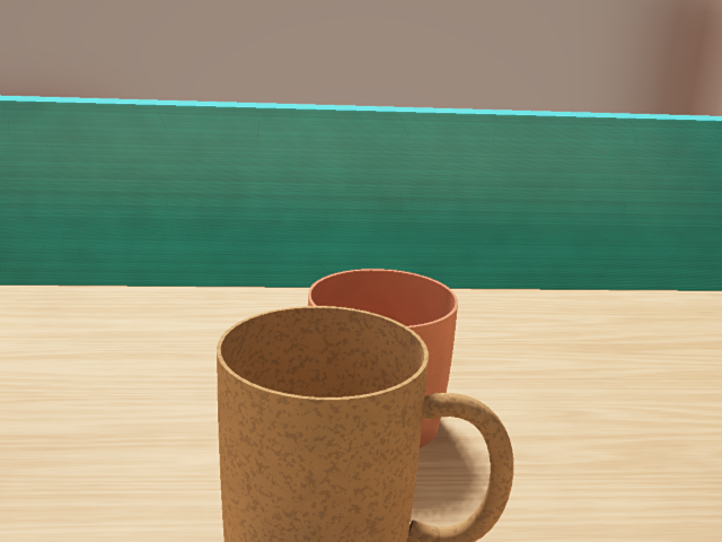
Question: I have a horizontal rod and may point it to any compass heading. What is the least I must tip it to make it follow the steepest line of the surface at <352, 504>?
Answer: ~88°

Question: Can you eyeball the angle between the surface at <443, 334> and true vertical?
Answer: ~1°

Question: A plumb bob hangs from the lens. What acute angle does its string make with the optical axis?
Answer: ~69°

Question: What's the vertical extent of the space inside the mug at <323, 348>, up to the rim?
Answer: ~0.108 m

